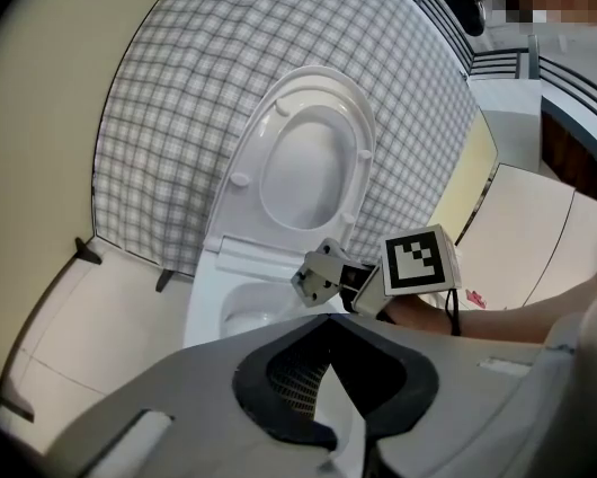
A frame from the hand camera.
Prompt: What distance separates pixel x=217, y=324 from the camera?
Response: Looks like 252 millimeters.

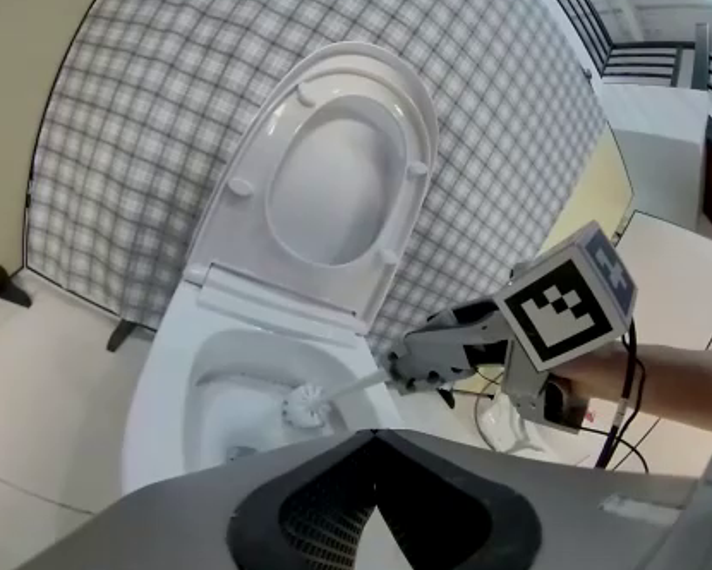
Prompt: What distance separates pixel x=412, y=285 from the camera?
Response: Looks like 933 millimeters.

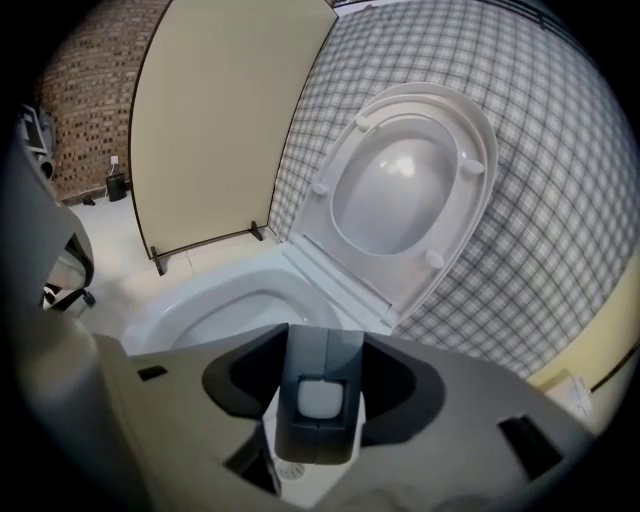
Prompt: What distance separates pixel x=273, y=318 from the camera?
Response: Looks like 411 millimeters.

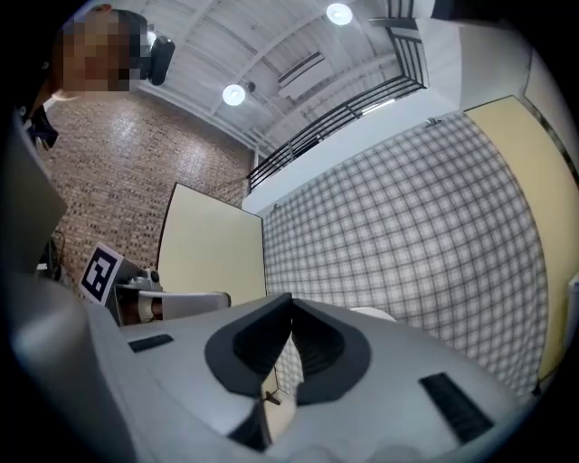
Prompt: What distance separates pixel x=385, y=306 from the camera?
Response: Looks like 517 millimeters.

